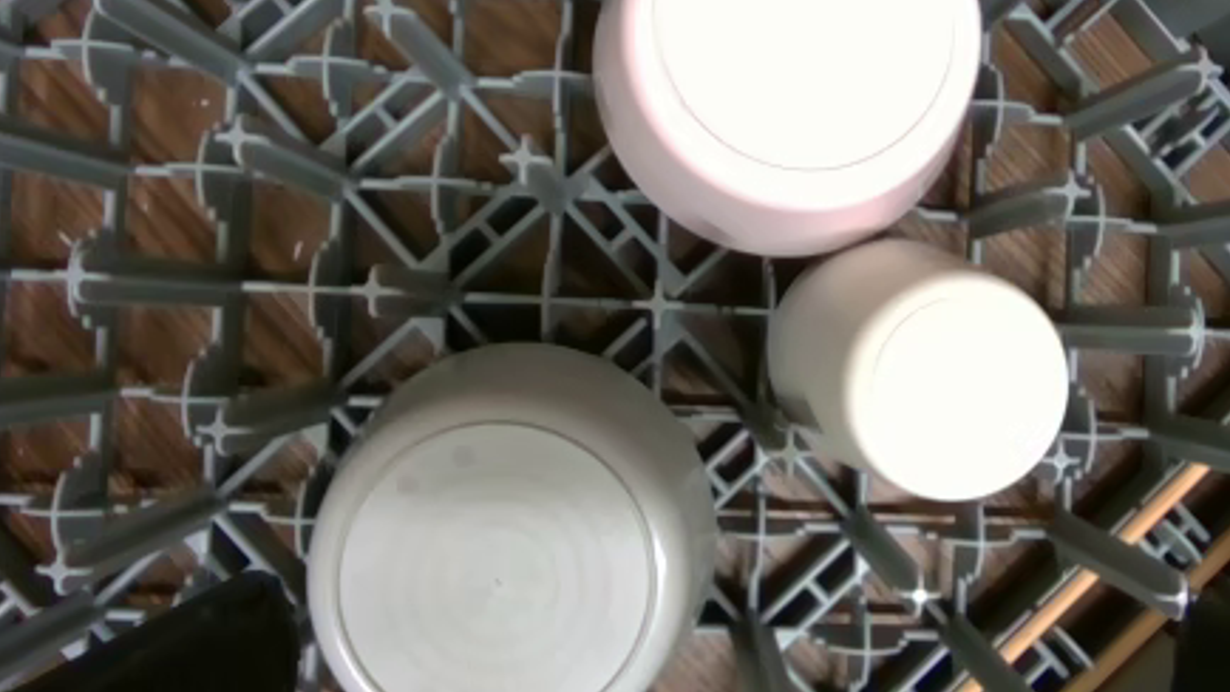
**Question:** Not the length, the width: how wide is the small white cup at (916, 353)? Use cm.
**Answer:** It measures about 5.5 cm.

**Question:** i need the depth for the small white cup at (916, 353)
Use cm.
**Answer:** Its depth is about 22.3 cm.

